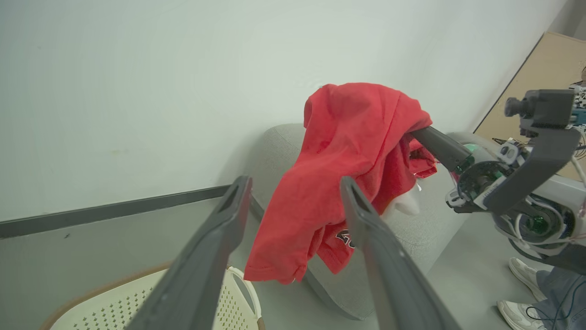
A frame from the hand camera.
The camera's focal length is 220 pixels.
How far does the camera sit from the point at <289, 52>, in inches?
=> around 24.1 inches
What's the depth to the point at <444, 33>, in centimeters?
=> around 99.1 centimeters
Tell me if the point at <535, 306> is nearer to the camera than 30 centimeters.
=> no
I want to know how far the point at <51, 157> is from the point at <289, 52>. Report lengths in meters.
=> around 0.608 meters
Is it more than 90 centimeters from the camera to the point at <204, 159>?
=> no
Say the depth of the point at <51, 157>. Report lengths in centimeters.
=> around 43.1 centimeters
